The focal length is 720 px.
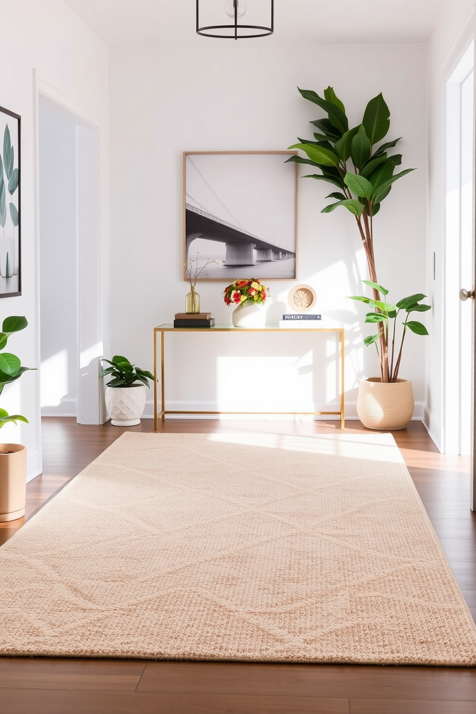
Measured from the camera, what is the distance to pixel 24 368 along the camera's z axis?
10.0ft

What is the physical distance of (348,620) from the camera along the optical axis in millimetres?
2178

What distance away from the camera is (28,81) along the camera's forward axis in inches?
150

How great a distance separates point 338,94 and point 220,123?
2.91 feet

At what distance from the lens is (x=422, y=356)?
5.40 m

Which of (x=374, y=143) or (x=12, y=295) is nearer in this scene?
(x=12, y=295)

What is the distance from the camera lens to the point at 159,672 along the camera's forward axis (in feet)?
6.41

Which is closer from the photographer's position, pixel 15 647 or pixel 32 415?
pixel 15 647

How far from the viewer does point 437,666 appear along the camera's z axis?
196 cm

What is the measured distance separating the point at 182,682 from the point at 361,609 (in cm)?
63

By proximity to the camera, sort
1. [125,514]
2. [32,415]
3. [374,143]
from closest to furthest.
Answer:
[125,514], [32,415], [374,143]

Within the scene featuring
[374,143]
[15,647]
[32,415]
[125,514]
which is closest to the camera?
[15,647]

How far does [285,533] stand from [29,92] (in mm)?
2643

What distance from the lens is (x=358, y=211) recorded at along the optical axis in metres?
4.98

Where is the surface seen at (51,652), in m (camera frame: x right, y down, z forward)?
(-0.53, 0.83, 2.03)

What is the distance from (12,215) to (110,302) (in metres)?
1.95

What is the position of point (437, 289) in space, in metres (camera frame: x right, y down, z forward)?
(1.32, -0.45, 4.78)

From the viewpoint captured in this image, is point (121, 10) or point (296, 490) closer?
point (296, 490)

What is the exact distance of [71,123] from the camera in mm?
5406

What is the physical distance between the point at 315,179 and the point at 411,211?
75 cm

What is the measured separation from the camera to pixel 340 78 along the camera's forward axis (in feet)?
17.3

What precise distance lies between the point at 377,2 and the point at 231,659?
13.0 feet

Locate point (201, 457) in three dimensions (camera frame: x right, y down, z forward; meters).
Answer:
(-0.22, 0.59, 4.23)
